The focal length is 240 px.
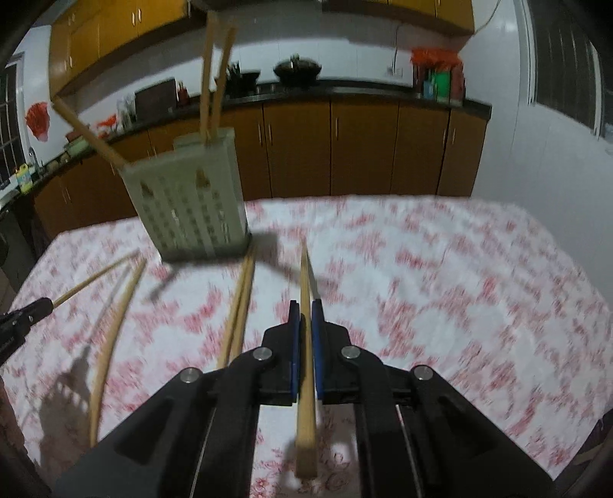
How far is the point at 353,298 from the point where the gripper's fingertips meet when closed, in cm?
11.9

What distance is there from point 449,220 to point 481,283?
14.9 cm

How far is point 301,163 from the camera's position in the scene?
4.508 feet

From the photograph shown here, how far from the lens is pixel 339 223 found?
34.2 centimetres

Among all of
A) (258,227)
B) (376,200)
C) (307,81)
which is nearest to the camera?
(258,227)

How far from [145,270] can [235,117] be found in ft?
3.912

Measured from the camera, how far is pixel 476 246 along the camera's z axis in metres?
0.292

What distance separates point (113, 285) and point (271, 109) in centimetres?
123.0

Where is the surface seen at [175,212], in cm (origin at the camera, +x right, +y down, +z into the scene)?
(-14.8, -4.3, 23.7)

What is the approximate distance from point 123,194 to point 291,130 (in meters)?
1.340

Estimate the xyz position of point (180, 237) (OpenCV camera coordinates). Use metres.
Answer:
(-0.153, -0.016, 0.262)

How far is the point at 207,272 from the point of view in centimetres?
27.2

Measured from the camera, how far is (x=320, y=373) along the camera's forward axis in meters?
0.068

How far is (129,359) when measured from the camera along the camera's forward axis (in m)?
0.173

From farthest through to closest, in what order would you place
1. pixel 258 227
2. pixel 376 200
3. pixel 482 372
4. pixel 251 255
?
pixel 376 200 > pixel 258 227 > pixel 251 255 > pixel 482 372

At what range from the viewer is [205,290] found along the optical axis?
249 mm

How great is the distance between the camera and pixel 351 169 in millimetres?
1413

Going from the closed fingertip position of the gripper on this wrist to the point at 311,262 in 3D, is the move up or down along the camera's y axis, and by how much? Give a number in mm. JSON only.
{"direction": "up", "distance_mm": 22}

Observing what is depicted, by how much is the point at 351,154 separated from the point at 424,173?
54.8cm

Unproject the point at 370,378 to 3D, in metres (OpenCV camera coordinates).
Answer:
(0.020, 0.039, 0.063)

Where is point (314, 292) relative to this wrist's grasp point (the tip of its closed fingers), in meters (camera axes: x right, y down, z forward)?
(0.009, 0.008, 0.116)

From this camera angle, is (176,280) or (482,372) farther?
(176,280)

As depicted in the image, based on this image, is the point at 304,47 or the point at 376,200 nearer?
the point at 376,200

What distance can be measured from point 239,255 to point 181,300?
94 millimetres

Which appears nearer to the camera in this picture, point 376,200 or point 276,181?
point 376,200

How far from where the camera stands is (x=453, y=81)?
1205mm

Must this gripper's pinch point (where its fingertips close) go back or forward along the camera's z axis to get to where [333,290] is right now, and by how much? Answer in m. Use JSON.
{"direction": "forward", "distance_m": 0.118}
